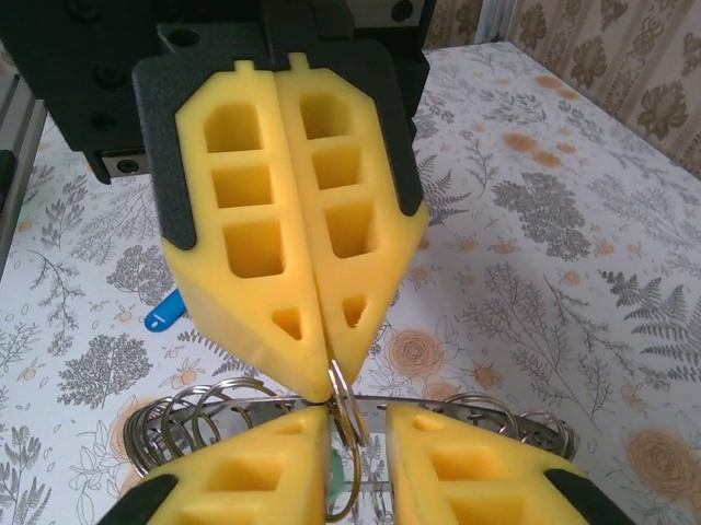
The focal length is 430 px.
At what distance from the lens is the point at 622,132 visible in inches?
21.16

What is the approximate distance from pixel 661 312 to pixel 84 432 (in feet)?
1.459

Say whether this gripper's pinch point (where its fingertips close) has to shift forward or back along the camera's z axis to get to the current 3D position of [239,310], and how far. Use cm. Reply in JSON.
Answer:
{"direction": "back", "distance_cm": 1.8}

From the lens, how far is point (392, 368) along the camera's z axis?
1.031ft

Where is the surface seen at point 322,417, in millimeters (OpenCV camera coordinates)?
(-6, 30, 83)

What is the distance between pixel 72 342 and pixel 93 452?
0.093 m

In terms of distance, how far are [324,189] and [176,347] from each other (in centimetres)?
28.1

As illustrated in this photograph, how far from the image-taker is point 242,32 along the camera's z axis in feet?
0.300

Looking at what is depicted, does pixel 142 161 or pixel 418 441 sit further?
pixel 142 161

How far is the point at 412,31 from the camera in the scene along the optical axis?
0.123 meters

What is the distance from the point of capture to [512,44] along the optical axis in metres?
0.768

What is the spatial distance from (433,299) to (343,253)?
275mm

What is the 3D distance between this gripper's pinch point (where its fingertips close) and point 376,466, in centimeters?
19.9

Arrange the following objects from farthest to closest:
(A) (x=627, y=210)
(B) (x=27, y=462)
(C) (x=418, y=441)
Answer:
(A) (x=627, y=210)
(B) (x=27, y=462)
(C) (x=418, y=441)

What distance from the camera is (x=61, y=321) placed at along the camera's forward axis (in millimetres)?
334

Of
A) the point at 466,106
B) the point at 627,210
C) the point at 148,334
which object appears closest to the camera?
the point at 148,334

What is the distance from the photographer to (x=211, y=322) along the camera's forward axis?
3.26 inches

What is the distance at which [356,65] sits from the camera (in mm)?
91

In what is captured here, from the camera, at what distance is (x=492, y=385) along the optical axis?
306 millimetres

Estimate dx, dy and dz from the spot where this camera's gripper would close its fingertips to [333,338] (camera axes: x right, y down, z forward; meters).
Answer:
(-0.005, -0.022, -0.015)

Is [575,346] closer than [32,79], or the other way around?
[32,79]

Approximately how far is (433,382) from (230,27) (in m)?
0.269

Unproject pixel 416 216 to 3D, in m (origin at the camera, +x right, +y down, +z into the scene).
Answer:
(0.013, -0.009, 0.088)

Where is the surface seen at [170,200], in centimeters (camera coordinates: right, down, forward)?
(-3.3, -1.1, 7.6)

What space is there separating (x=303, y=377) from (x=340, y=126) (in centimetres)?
5.3

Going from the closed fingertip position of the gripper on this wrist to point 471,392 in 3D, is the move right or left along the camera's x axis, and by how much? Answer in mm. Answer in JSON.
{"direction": "right", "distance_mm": 82}
